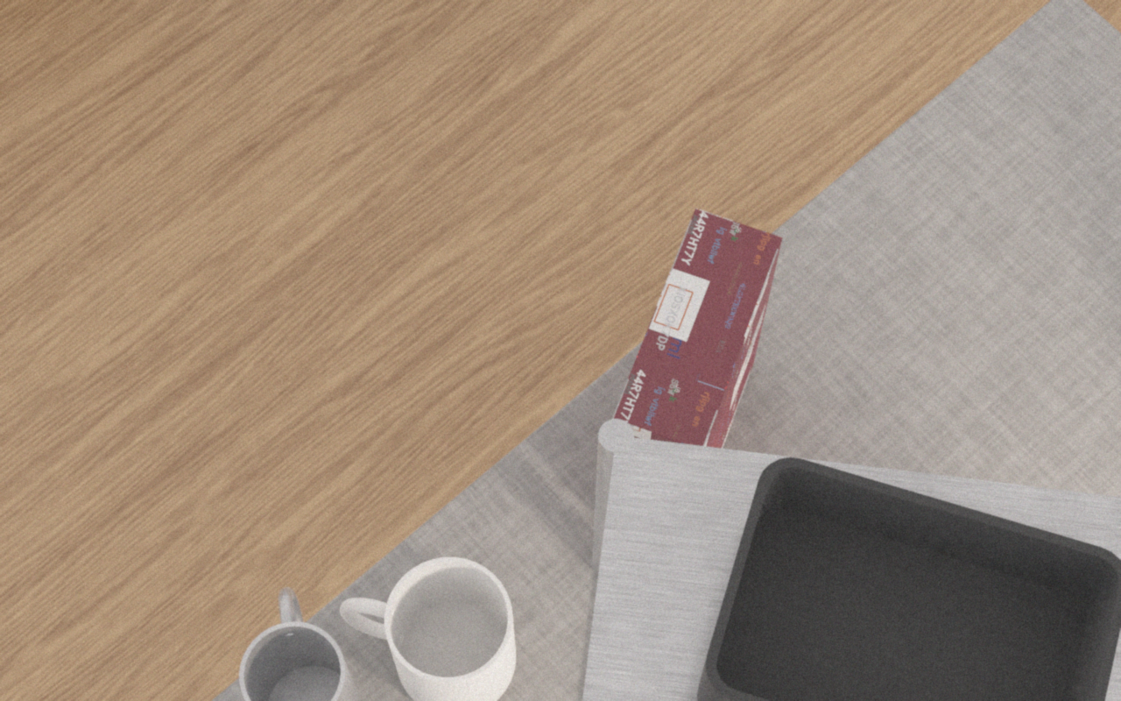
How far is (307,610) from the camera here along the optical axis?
2273 millimetres

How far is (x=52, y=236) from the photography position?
245.1 centimetres

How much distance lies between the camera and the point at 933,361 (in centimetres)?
151.0

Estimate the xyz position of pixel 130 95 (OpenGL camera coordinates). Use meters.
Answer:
(-0.536, 0.317, -2.525)

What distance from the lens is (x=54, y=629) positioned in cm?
226.4

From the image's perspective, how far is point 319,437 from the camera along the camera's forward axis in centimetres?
235.1

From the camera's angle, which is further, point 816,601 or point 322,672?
point 322,672

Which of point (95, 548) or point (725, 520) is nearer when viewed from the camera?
point (725, 520)

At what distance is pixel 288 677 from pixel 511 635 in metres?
0.179

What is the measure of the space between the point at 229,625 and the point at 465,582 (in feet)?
3.096

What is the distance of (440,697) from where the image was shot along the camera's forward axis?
1354 millimetres

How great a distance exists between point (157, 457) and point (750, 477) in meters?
1.288

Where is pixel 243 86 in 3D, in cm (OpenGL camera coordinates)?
(-39.6, 33.0, -253.0)

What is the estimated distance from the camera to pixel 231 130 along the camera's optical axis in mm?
2505

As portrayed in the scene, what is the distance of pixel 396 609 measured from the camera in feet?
4.451

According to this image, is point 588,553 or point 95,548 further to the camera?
point 95,548

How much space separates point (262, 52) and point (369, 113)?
0.535ft
